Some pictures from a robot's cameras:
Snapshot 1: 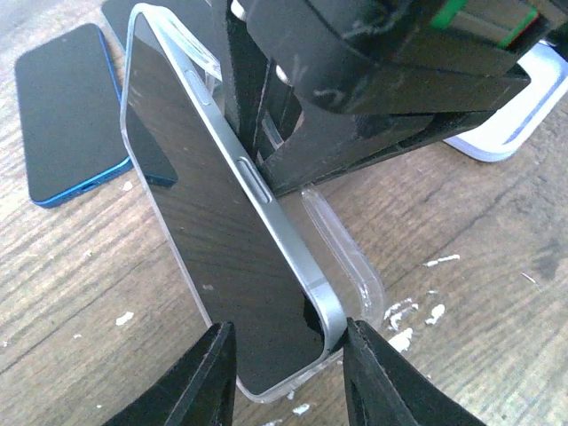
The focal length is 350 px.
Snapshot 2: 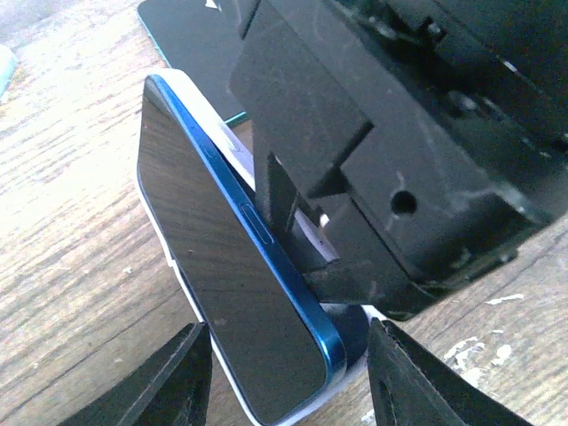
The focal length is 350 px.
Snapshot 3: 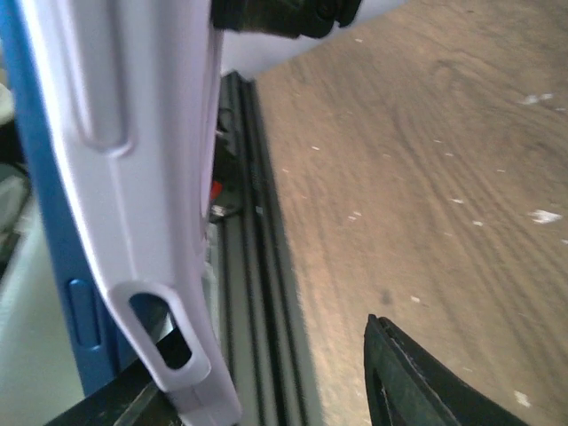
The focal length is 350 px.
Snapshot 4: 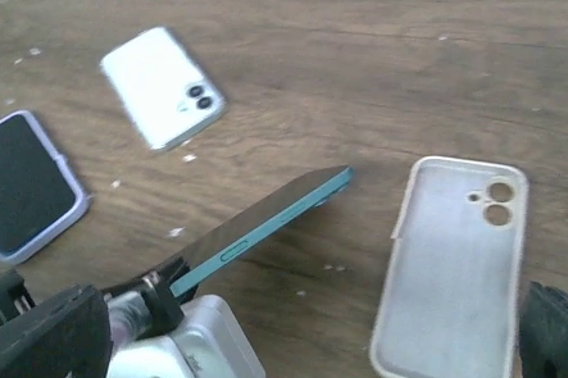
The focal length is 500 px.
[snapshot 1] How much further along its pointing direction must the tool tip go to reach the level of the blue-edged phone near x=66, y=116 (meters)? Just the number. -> 0.16
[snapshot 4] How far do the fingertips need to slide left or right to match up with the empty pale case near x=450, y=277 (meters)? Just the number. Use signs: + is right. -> 0.09
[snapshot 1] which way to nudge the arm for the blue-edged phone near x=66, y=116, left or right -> left
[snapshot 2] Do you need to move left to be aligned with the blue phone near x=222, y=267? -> yes
